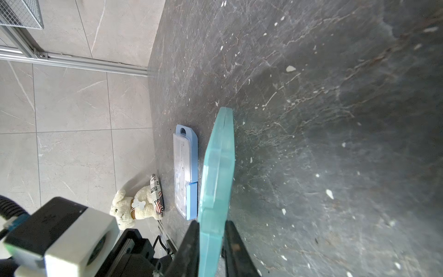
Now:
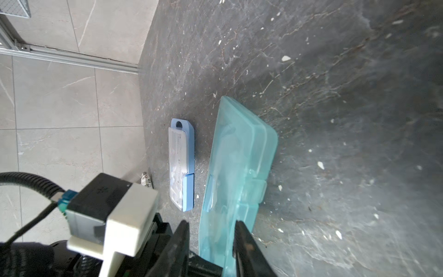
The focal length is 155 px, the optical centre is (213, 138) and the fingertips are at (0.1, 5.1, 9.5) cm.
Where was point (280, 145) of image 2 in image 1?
[284, 165]
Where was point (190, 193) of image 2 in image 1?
[193, 202]
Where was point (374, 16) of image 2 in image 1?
[398, 22]
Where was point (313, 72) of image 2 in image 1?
[322, 86]
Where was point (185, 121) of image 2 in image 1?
[188, 128]
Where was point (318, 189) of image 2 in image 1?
[327, 221]
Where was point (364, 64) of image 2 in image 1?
[385, 80]
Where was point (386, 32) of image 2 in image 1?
[414, 43]
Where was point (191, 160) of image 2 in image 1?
[194, 168]
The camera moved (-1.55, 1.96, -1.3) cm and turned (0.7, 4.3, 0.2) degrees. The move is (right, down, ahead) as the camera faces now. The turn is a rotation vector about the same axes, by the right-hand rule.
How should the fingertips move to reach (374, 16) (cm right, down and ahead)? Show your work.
In image 1: (398, 22)
Lens distortion: small, but non-square pixels can throw off triangulation
Depth ≈ 11.0 cm
Right of the camera ≈ 11.4 cm
Down from the camera ≈ -8.1 cm
Offset = (right, down, depth) - fingertips = (11.4, -8.1, 11.0) - (0.1, 5.1, 9.5) = (11.3, -13.2, 1.5) cm
Would the fingertips close on that exact spot? no
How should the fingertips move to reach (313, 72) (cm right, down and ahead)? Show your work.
In image 1: (322, 86)
Lens distortion: small
Corrected for the turn = (322, 86) rotated by (-0.7, -4.3, -0.2) degrees = (305, 90)
Parallax in y = 90 - 72 = 18 px
Pixels from centre = 90 - 138 = -48 px
Depth = (focal length × move down - pixels from centre × move ahead) / parallax = (155 × 1.96 - (-48) × (-1.3)) / 18 = (303.8 - 62.4) / 18 = 241.4 / 18 = 13.4 cm
Right of the camera ≈ 8.7 cm
Down from the camera ≈ -5.4 cm
Offset = (right, down, depth) - fingertips = (8.7, -5.4, 13.4) - (0.1, 5.1, 9.5) = (8.6, -10.5, 3.9) cm
Would the fingertips close on that exact spot? no
